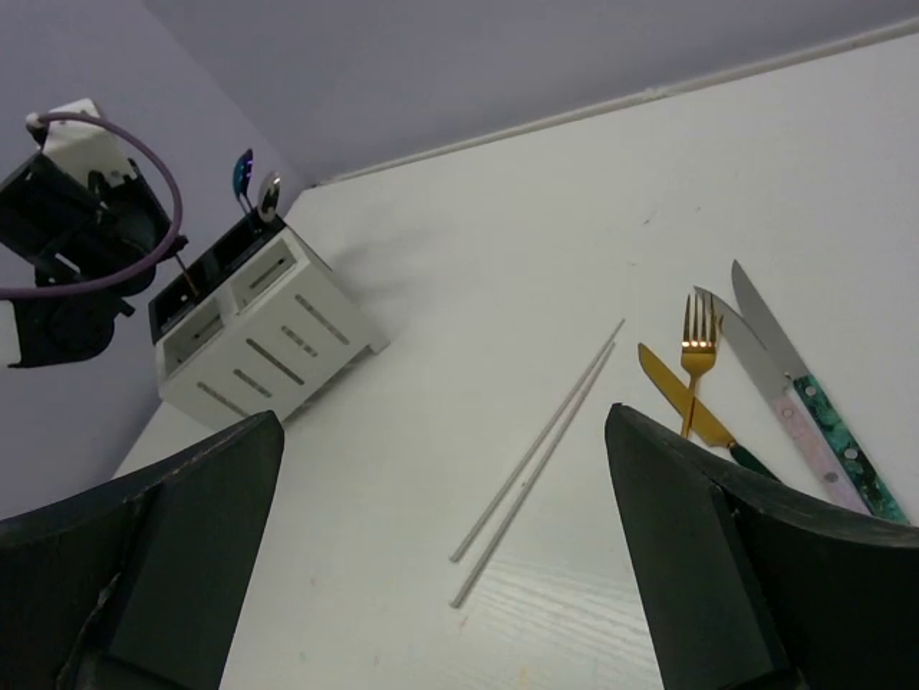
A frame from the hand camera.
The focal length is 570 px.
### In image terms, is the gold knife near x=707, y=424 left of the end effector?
no

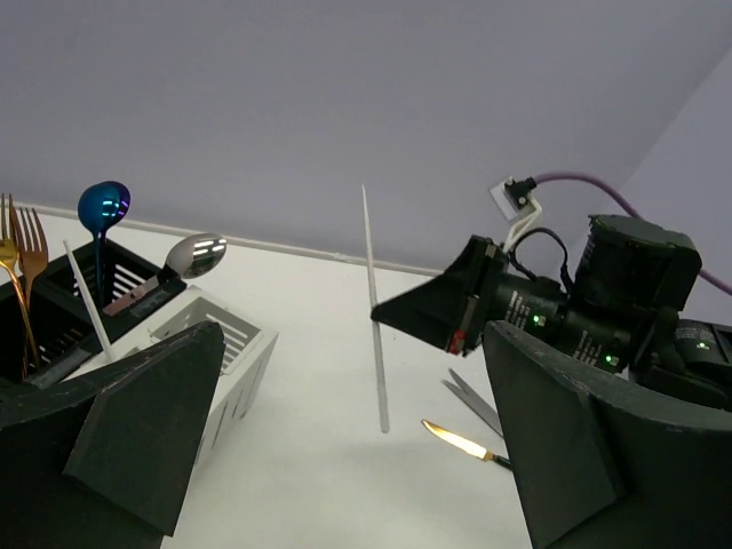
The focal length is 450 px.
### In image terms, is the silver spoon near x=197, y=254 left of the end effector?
yes

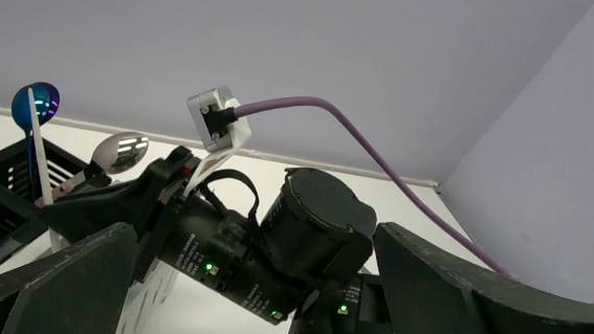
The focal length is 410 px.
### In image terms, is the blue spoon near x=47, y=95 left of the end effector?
yes

